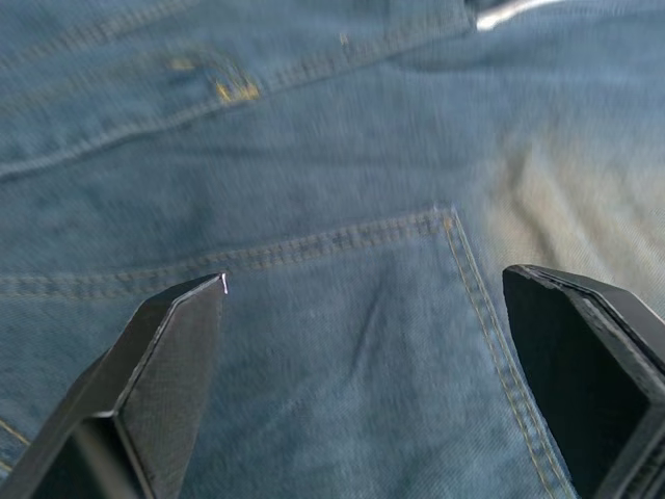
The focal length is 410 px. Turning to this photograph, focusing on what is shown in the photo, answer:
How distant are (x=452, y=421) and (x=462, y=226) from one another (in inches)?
3.34

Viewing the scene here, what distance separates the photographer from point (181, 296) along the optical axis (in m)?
0.079

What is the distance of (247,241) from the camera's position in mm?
178

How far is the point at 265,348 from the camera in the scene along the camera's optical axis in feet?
0.528

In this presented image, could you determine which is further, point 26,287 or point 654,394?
point 26,287

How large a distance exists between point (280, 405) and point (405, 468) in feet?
0.173

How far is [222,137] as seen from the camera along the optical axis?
7.68 inches

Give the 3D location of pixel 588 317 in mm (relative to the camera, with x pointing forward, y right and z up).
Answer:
(68, 44, -12)

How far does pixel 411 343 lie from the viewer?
0.551 ft

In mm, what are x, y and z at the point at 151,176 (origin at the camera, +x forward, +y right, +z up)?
(185, -82, 31)

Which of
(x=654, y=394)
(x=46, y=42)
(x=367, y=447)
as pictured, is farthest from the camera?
(x=46, y=42)

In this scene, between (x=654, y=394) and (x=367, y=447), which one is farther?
(x=367, y=447)

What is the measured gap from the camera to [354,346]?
0.166 meters

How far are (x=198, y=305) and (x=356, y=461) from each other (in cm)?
10.1

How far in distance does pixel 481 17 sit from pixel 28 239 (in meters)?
0.252

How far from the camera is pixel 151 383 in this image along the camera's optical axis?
0.066m

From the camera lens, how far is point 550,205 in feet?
0.625

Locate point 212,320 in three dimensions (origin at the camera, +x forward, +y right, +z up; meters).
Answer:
(0.093, -0.027, -0.017)

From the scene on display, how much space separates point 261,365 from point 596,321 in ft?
0.397

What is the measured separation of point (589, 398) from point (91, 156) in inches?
8.14

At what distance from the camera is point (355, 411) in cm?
15.7

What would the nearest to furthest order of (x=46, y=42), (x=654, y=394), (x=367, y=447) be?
1. (x=654, y=394)
2. (x=367, y=447)
3. (x=46, y=42)
